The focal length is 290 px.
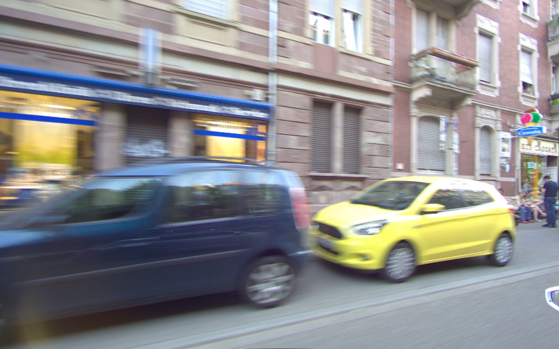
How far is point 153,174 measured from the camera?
290cm

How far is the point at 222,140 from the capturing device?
7617mm

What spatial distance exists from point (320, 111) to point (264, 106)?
1858 mm

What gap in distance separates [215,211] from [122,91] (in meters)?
3.59

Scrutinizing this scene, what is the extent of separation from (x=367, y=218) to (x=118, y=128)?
17.7ft

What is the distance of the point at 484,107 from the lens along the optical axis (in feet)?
38.1

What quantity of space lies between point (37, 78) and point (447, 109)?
38.9 feet

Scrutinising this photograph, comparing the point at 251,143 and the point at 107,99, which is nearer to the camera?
the point at 107,99

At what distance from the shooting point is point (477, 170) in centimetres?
1173

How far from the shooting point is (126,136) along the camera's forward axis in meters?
6.22

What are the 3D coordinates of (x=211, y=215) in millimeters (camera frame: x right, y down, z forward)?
(-1042, 559, 4262)

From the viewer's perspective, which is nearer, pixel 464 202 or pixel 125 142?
pixel 464 202

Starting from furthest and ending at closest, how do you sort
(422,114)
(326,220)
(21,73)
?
(422,114)
(21,73)
(326,220)

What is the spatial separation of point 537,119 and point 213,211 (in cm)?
1626

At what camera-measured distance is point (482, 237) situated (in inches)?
196

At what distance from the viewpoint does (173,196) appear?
3009 millimetres

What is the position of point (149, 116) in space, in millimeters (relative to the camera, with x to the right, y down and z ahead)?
(-2956, -1288, 6418)

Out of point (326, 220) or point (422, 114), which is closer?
point (326, 220)

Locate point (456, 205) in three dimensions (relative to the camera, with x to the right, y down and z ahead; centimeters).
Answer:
(290, 47, 477)

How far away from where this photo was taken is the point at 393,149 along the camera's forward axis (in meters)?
9.44

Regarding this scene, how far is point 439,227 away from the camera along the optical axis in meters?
4.48

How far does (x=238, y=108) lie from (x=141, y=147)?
235cm

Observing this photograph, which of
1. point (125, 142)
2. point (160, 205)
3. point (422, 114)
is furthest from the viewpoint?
point (422, 114)
